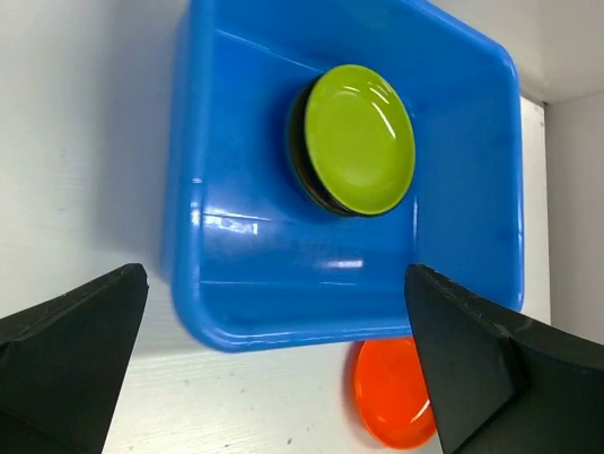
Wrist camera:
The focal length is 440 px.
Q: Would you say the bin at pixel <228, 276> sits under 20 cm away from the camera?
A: No
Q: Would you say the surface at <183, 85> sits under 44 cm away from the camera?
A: Yes
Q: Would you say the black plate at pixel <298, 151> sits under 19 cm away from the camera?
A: No
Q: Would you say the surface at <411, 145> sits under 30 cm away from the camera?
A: No
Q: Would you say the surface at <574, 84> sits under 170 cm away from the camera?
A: Yes
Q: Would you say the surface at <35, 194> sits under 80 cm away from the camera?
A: Yes
